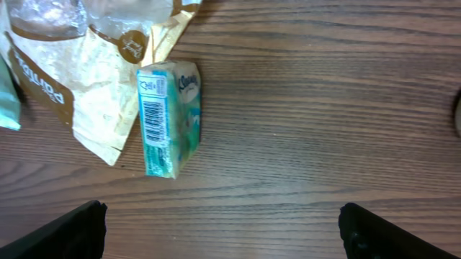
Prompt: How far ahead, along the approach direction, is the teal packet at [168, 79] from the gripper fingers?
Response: 6.2 cm

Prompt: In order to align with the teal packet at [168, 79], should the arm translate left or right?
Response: Left

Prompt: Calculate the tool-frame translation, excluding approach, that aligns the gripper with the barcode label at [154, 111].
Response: Left by 4.5 cm, then up by 2.2 cm

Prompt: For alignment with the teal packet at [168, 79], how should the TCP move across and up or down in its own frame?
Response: Left by 3.5 cm, then up by 4.1 cm

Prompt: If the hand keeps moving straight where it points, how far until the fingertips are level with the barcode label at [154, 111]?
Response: 6.1 cm

